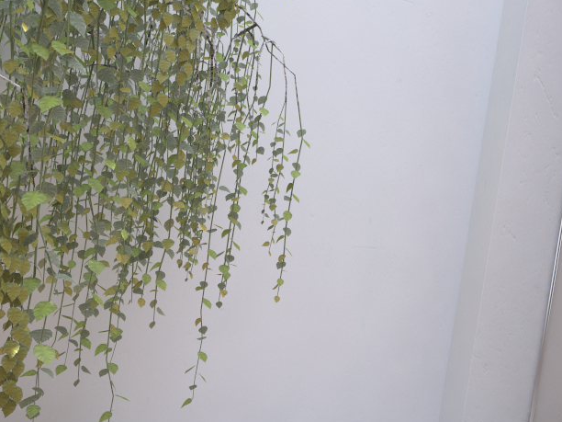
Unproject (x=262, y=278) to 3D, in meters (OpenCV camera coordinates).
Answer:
(-0.06, 0.22, 2.72)

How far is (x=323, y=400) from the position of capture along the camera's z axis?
109 inches

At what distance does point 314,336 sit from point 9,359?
1.59 meters

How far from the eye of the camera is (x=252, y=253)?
271 cm

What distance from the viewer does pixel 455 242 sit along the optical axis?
114 inches

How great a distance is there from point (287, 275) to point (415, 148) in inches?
25.0

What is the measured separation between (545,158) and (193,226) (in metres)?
1.44

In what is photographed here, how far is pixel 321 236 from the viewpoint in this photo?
276cm

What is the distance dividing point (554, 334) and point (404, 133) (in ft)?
3.03

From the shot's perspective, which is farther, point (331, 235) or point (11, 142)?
point (331, 235)

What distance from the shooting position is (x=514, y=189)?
273cm

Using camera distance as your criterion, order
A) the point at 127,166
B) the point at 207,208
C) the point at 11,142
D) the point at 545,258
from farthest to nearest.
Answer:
the point at 545,258 → the point at 207,208 → the point at 127,166 → the point at 11,142

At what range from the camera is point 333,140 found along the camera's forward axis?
2763mm

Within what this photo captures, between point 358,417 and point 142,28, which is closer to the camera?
point 142,28

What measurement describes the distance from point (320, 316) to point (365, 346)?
8.1 inches

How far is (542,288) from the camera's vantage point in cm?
277

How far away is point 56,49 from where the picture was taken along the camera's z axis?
1317mm

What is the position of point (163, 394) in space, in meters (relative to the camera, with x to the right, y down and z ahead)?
(-0.35, 0.59, 2.66)

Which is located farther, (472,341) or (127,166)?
(472,341)

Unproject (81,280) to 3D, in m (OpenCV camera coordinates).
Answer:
(-0.56, 0.22, 2.60)

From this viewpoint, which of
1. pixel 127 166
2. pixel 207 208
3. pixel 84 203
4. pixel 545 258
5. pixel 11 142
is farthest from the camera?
pixel 545 258

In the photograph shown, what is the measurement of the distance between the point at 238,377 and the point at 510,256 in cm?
101

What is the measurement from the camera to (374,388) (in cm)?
282
